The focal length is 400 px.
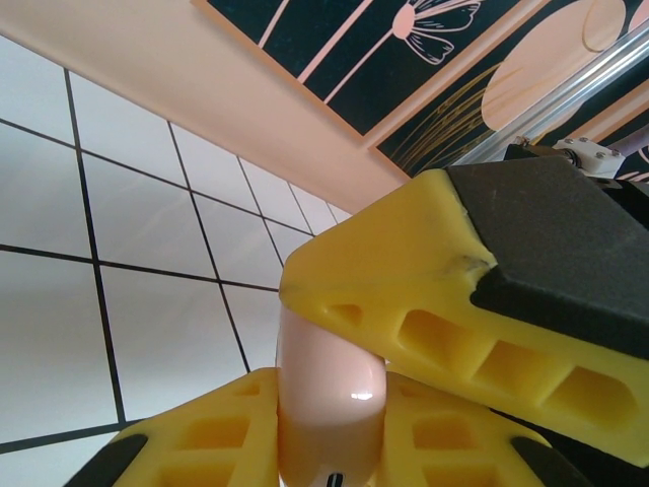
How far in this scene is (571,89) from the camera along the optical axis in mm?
713

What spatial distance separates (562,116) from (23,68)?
0.798 meters

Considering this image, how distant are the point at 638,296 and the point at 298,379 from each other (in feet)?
0.174

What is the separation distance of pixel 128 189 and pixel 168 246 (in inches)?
2.13

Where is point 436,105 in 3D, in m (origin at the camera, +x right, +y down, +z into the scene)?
(0.179, -0.221, 0.626)

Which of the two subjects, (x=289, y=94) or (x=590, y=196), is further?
(x=289, y=94)

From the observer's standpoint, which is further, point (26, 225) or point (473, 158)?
point (473, 158)

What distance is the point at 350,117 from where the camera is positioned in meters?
0.573

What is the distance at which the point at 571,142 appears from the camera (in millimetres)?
153

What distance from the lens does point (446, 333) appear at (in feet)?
0.219

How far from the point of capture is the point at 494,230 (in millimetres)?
63

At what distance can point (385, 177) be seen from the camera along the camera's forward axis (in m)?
0.736

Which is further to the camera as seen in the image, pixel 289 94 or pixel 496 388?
pixel 289 94

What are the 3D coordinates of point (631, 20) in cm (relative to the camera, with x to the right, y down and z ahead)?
(50.3, -36.6, 64.9)

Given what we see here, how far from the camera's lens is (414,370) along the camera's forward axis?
7.0 centimetres

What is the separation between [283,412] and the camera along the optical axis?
0.238ft

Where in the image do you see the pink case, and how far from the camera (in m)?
(330, 436), 0.070 m

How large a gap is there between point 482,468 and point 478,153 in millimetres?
806
